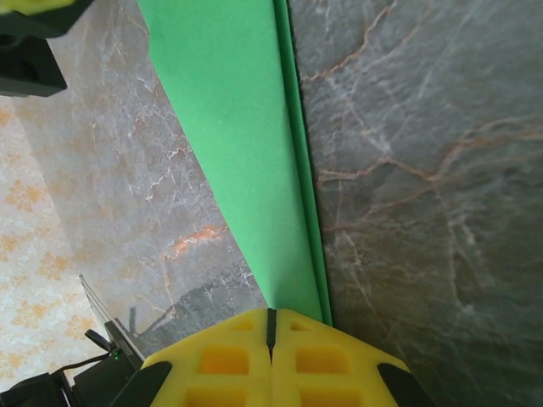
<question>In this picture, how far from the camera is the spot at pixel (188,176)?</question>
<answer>12.1 cm</answer>
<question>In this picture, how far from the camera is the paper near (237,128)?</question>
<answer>7.9 cm</answer>
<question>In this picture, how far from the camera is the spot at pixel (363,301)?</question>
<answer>7.4 cm</answer>
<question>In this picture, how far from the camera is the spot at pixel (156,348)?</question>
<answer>28.9 cm</answer>
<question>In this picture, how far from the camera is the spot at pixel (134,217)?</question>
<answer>19.6 cm</answer>
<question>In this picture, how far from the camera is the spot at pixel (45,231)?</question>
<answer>61.9 cm</answer>
